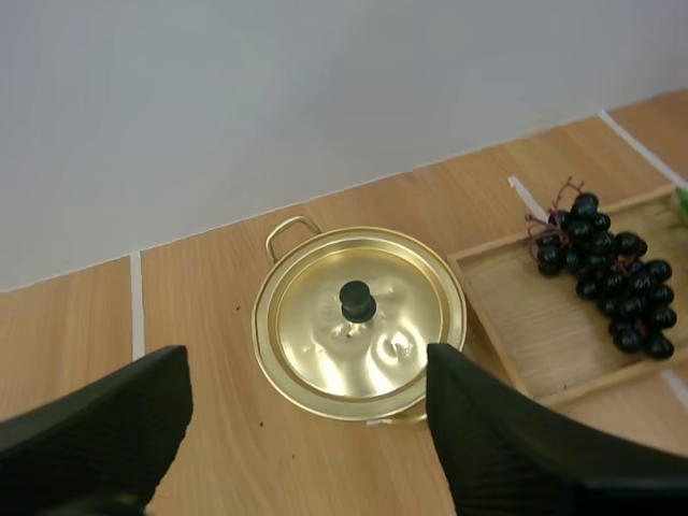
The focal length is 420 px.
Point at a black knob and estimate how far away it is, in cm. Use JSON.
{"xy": [358, 300], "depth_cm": 30.9}
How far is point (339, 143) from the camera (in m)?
0.46
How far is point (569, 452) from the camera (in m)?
0.06
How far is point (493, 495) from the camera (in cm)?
7.5
